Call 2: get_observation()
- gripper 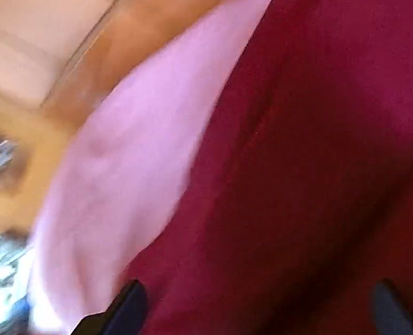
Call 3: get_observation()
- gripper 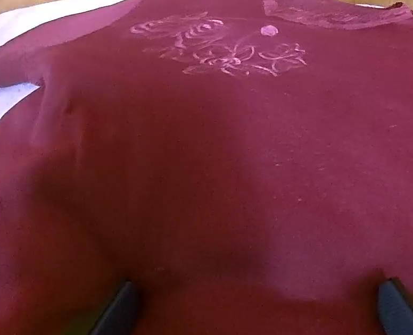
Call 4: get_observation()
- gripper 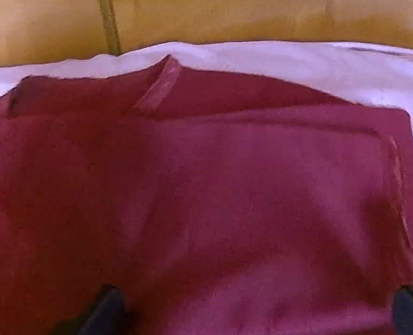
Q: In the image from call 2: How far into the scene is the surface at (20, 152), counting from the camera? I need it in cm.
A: 232.6 cm.
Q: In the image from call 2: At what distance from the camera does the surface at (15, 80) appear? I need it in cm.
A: 96.4 cm.
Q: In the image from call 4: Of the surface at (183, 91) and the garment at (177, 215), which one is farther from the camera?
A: The surface at (183, 91).
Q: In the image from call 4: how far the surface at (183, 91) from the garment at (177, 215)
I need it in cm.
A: 8.5 cm.
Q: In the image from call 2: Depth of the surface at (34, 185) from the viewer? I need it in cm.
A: 239.7 cm.
